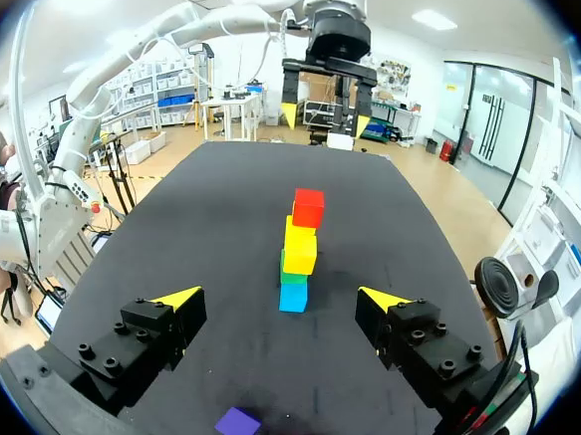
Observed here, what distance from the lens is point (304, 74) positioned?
3.302 meters

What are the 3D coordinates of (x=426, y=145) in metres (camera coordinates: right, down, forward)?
(3.187, -1.680, 4.000)

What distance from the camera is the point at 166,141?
117.19 inches

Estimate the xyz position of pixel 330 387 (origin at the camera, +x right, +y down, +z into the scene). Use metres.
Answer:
(0.042, 0.178, 0.163)

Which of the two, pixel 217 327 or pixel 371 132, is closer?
pixel 217 327

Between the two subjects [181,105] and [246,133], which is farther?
[181,105]

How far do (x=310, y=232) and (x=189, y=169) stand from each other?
1.450ft

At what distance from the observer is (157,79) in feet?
10.175

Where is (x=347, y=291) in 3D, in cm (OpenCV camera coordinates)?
(7.7, 10.0, 26.7)

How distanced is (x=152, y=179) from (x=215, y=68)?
2.953 m

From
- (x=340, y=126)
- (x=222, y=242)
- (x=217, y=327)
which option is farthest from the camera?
(x=340, y=126)

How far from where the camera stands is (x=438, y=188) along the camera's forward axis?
2.313 m

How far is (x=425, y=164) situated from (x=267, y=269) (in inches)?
145.10

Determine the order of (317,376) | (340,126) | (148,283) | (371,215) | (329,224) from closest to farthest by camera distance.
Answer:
(317,376) → (148,283) → (329,224) → (371,215) → (340,126)

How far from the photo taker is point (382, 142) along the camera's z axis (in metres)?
3.587

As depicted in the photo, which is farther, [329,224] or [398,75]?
[398,75]

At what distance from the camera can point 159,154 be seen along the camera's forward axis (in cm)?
254.7

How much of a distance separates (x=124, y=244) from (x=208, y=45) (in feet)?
14.717

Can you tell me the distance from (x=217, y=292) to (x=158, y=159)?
9.486ft

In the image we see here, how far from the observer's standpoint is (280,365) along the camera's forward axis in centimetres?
18.3

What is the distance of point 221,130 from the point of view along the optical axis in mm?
3392

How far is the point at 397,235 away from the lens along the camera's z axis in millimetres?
365

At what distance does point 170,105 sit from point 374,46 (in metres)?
4.400
